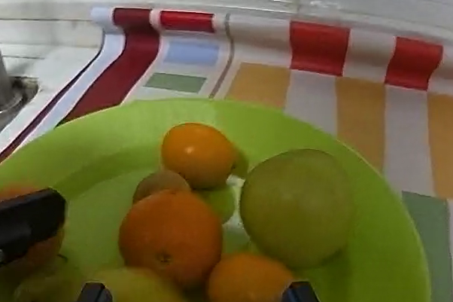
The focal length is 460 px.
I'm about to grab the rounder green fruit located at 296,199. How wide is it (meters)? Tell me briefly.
The rounder green fruit located at 296,199 is roughly 0.046 meters across.
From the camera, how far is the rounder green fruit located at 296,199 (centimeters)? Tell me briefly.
Along the camera's viewing axis, the rounder green fruit located at 296,199 is 17.6 centimeters out.
